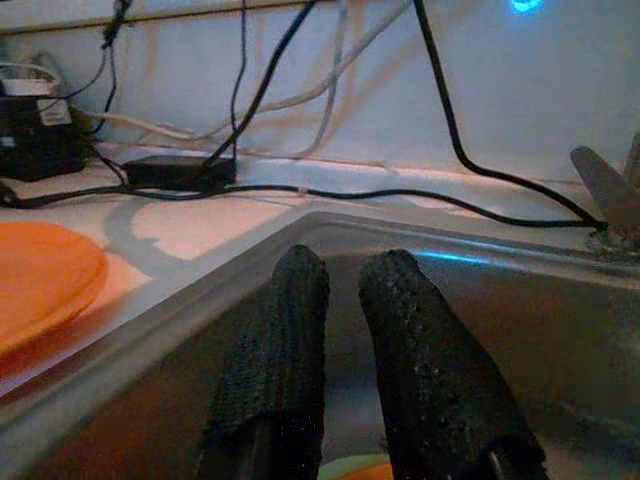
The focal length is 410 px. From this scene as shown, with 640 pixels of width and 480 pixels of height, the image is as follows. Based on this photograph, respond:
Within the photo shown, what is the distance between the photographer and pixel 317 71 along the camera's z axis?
0.417 meters

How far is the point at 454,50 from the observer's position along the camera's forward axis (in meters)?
0.353

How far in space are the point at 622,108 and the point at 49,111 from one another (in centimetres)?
66.9

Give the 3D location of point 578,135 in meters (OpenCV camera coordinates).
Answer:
(0.222, -0.086, 0.340)

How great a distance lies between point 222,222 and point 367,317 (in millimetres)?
324

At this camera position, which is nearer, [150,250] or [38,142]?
[150,250]

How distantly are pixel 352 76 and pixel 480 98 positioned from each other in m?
0.127

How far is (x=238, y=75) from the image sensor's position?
461mm

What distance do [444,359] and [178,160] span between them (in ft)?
1.666

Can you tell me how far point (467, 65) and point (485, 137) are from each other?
67 millimetres

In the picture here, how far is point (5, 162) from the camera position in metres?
0.536

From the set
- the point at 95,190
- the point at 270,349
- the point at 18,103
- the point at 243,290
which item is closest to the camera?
the point at 270,349

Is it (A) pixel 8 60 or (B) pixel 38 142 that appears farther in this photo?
(A) pixel 8 60

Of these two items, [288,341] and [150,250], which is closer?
[288,341]

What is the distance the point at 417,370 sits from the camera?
0.064 meters

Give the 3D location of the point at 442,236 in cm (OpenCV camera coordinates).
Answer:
(10.6, 0.0, 34.6)

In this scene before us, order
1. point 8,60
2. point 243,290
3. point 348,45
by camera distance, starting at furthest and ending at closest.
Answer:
point 8,60 → point 348,45 → point 243,290

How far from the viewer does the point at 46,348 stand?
0.215 metres

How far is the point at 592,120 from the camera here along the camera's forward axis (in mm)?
331

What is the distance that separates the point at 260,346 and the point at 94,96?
664 millimetres

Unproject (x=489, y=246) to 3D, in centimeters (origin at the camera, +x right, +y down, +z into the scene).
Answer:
(13.9, 0.8, 32.7)

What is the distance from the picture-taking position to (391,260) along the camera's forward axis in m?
0.093

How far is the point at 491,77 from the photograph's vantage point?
351mm
